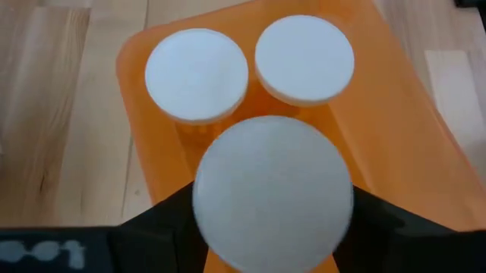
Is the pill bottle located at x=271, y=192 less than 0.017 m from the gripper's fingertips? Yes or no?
No
